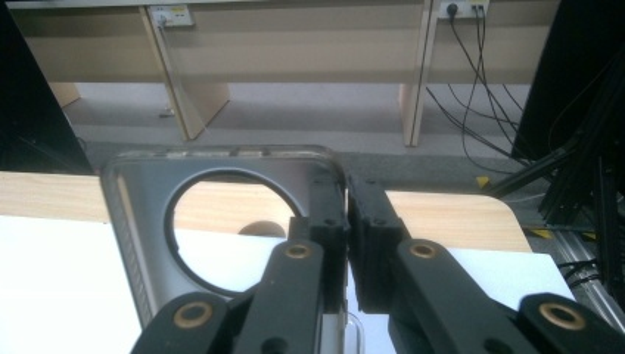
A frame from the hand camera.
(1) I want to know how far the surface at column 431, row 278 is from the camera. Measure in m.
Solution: around 0.06 meters
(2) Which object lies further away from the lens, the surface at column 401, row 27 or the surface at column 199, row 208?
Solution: the surface at column 401, row 27
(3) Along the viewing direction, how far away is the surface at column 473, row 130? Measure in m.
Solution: around 1.68 meters
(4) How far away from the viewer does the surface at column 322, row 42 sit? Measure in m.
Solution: around 1.39 meters
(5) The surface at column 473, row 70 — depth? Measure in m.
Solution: around 1.31 meters
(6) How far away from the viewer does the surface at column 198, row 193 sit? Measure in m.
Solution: around 0.37 meters
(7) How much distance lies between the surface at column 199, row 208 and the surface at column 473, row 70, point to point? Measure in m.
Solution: around 1.33 meters
